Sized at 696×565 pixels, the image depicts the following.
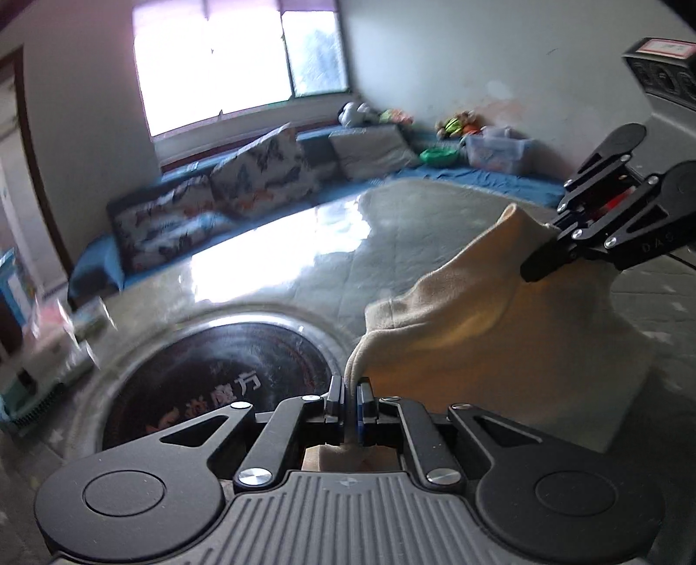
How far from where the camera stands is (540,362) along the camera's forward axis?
0.614 ft

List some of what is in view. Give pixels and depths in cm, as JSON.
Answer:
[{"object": "cream-coloured garment", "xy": [487, 313], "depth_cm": 19.4}]

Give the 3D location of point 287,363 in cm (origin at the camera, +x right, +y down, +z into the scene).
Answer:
(-5.5, 5.0, 27.9)

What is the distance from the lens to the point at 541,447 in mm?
61

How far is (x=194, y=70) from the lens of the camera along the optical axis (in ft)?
6.608

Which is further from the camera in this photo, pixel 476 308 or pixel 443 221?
pixel 443 221

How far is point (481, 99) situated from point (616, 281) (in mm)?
2335

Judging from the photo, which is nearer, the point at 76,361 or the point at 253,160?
the point at 76,361

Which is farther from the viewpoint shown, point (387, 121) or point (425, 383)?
point (387, 121)

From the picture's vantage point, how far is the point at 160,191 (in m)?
1.648

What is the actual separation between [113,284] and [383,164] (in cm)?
189.0

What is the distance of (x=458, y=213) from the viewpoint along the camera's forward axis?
1.655ft

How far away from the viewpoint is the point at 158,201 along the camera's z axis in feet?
5.222

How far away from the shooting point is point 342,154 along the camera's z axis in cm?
217.9

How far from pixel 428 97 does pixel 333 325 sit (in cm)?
277.8

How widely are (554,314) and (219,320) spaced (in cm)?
32.8

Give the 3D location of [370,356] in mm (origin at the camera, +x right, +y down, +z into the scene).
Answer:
(10, 26, 167)

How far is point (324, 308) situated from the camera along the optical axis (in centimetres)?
33.5
